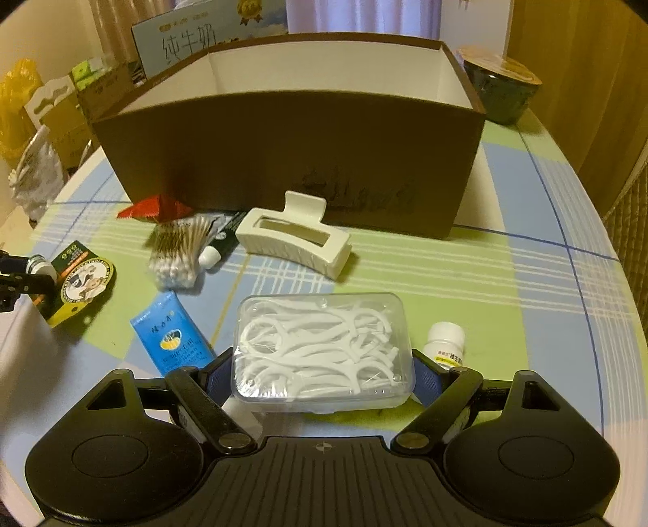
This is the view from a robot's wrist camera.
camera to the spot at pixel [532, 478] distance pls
38 millimetres
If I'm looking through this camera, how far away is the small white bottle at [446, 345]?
163 millimetres
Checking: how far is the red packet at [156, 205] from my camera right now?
231 millimetres
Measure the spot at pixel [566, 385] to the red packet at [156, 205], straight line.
360 millimetres
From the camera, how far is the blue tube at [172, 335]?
194 millimetres
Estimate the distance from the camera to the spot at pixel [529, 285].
210 millimetres
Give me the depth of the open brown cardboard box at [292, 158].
209 millimetres
